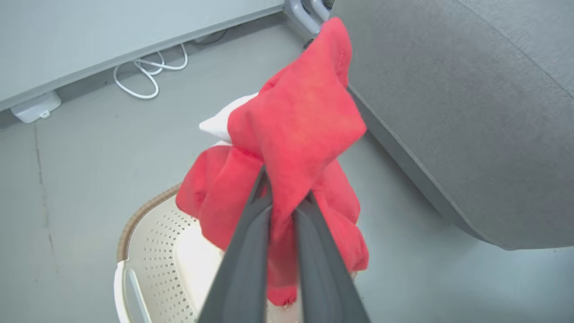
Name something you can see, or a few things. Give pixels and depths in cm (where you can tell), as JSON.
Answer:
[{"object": "red clothing", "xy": [295, 121]}, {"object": "basket", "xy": [157, 255], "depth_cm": 33.5}]

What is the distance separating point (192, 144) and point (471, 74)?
0.52m

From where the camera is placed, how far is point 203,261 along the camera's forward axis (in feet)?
1.30

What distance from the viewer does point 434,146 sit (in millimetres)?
363

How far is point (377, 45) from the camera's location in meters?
0.38

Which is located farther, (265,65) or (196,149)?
(265,65)

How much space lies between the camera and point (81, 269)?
376 mm

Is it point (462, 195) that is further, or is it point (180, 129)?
point (180, 129)

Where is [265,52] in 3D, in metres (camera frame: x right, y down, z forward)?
(-0.065, -0.311, 0.662)

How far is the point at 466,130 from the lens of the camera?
12.19 inches

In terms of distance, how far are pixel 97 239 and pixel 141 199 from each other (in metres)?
0.10

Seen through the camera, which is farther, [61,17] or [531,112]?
[61,17]

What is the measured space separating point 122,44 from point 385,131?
60.9 cm

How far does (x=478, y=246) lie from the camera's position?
468 millimetres

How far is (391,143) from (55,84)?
2.427ft

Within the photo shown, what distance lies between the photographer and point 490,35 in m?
0.26

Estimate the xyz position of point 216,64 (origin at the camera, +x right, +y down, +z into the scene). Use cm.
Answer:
(-20.0, -25.7, 61.9)

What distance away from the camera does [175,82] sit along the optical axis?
575 millimetres
